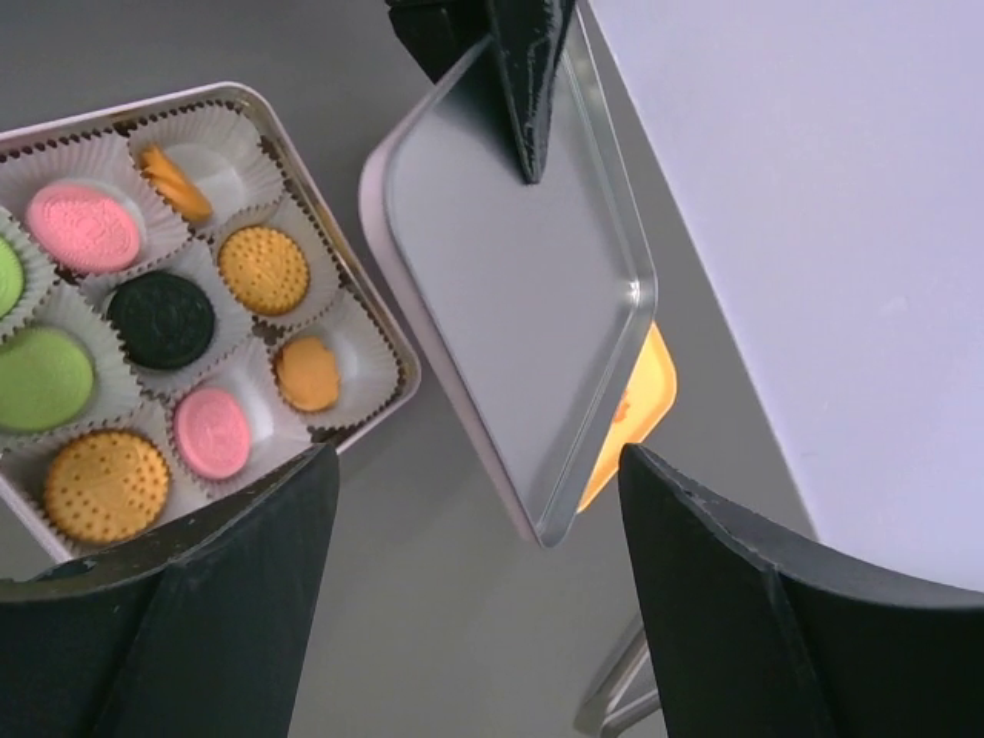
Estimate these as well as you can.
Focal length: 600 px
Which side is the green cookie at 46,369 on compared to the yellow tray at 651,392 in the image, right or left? left
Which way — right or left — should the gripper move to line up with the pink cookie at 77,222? left
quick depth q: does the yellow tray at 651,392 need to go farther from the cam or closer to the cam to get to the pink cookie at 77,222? closer
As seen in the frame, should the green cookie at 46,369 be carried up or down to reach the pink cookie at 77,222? up
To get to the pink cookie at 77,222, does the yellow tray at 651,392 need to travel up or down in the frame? up
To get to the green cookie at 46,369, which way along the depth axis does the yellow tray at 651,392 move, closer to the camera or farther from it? closer
